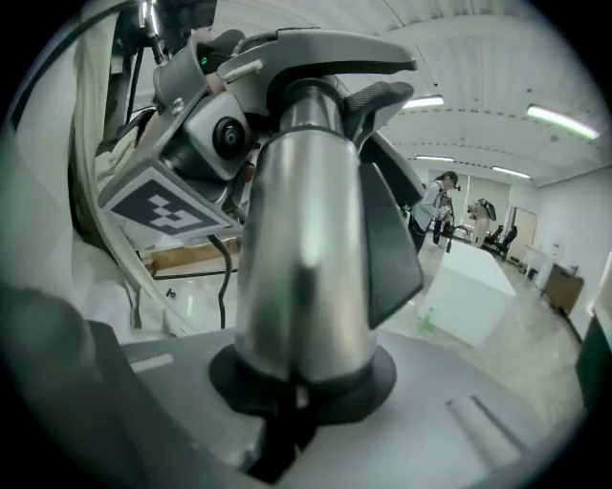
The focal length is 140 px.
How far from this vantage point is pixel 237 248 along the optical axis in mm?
2166
